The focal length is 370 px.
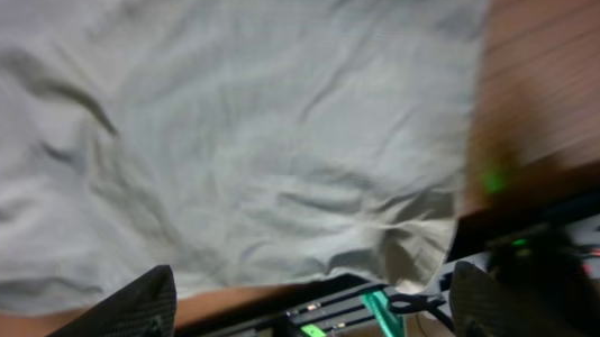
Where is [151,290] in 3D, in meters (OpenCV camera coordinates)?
(-0.033, 0.027, 0.083)

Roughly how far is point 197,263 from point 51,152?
0.162m

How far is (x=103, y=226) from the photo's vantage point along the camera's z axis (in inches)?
13.78

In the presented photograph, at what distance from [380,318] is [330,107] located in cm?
22.0

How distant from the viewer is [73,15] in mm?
228

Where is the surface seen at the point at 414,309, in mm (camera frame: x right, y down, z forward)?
(109, 134, 346)

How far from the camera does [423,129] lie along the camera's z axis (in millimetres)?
245

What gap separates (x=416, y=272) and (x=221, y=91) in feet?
0.675

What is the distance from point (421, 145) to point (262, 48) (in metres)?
0.126

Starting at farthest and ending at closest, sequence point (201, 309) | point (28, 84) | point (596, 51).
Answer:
point (201, 309) → point (28, 84) → point (596, 51)

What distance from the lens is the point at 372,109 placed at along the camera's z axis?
0.241 metres

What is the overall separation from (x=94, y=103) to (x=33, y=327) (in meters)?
0.400

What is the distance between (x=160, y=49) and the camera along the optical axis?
23.5cm

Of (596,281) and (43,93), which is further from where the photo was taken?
(43,93)

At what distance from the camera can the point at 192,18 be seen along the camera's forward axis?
22.0 centimetres

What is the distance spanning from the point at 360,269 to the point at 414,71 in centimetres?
18.3

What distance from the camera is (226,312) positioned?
0.414 meters

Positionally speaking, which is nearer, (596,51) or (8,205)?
(596,51)

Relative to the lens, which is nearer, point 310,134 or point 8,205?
point 310,134

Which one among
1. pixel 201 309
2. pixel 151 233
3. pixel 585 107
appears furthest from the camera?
pixel 201 309

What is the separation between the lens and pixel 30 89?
0.266 meters

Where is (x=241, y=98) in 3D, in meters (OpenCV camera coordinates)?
(-0.040, -0.048, 0.248)

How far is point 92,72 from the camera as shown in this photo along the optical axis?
0.251 meters
